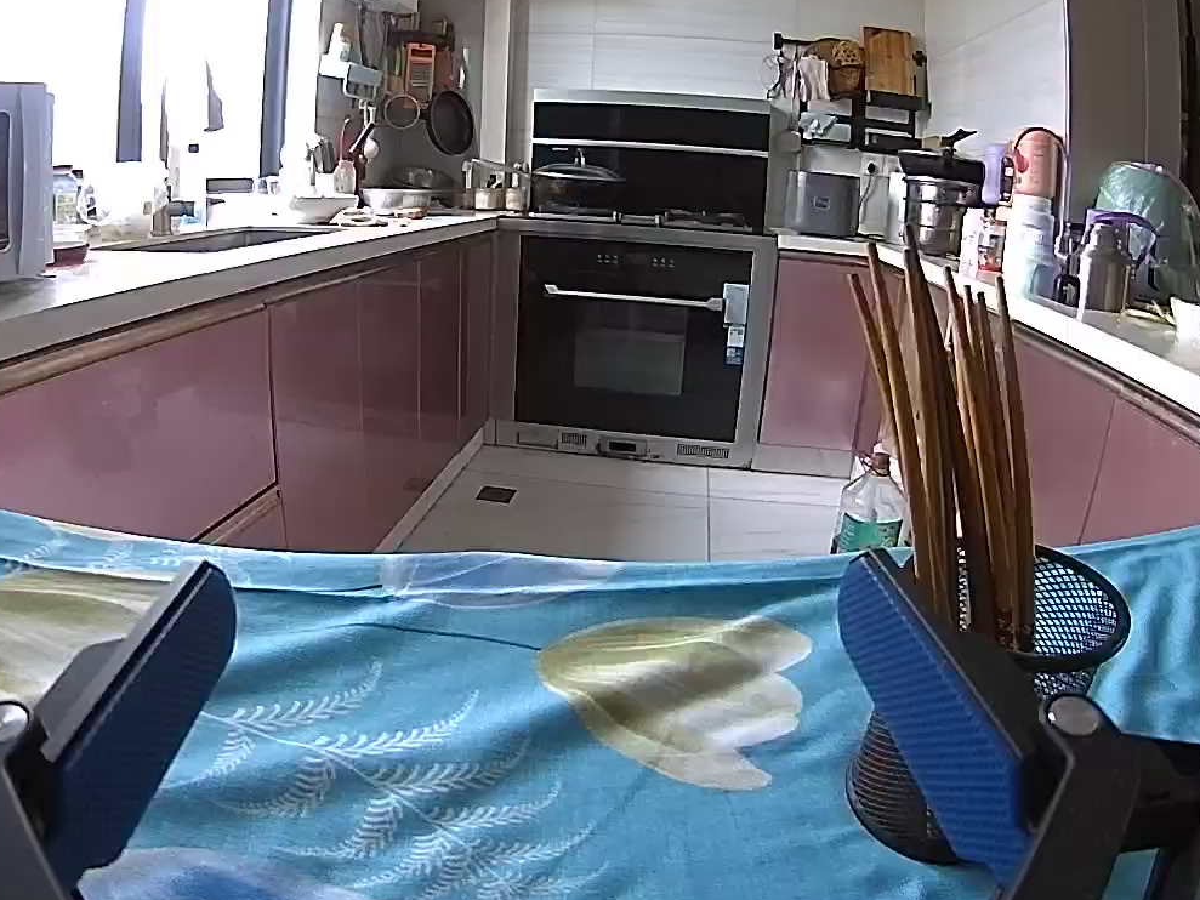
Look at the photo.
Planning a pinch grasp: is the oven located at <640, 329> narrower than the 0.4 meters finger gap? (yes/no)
No.

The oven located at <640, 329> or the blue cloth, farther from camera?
The oven.

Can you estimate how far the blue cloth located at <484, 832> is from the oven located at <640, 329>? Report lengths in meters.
Roughly 2.26 meters.

